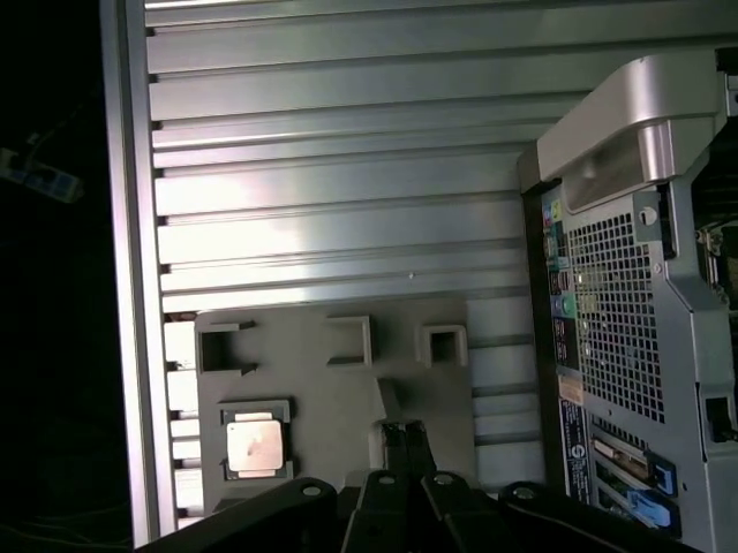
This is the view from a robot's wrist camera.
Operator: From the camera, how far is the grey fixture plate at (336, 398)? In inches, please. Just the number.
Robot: 14.3
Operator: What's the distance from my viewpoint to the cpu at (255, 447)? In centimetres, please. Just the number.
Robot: 34.9
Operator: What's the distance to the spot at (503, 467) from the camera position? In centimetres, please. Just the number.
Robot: 36.9
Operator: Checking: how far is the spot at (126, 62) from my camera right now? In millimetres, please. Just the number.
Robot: 382
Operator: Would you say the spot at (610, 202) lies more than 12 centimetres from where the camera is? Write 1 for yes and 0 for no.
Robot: 1
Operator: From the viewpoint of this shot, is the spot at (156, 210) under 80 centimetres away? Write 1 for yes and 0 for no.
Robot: 1
